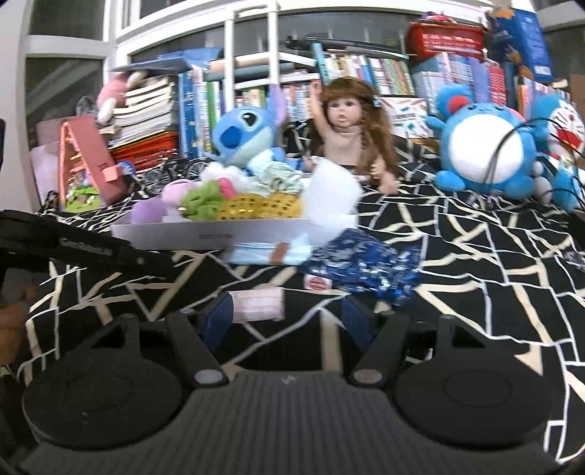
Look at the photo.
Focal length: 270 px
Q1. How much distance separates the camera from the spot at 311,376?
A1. 6.1 cm.

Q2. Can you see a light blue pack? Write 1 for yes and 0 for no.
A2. 1

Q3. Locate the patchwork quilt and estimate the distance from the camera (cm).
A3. No patchwork quilt in this image.

